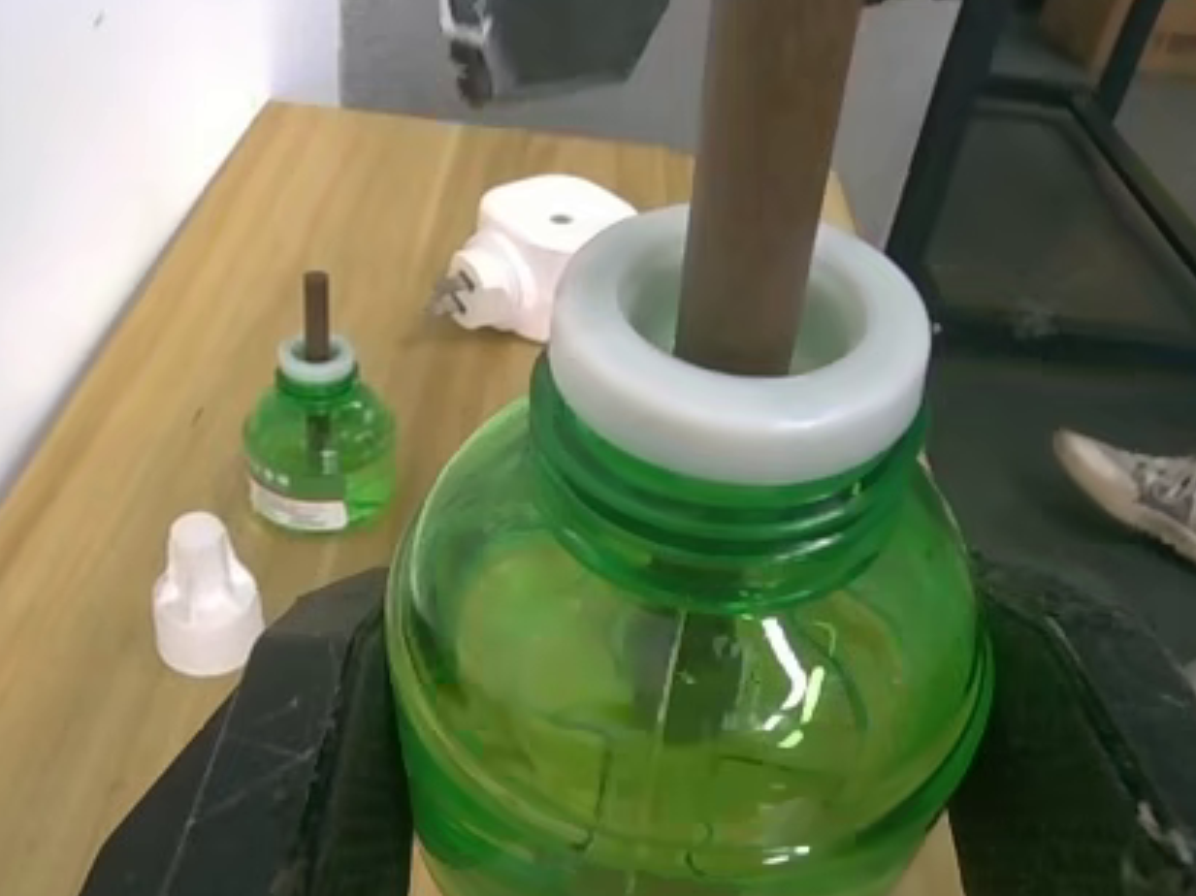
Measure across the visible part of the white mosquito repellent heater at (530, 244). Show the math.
Physical span ≈ 6.9 cm
Endpoints: (471, 330), (575, 179)
Span in the image = √((575 − 471)² + (330 − 179)²) = 183 px
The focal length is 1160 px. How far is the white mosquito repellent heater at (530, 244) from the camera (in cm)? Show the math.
Depth = focal length × physical span / span in the image = 1160 × 6.9 / 183 = 43.7 cm
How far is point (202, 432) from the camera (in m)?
0.374
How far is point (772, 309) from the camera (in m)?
0.067
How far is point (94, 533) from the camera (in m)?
0.335
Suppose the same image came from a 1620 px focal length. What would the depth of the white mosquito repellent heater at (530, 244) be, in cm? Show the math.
Depth = focal length × physical span / span in the image = 1620 × 6.9 / 183 = 61.1 cm
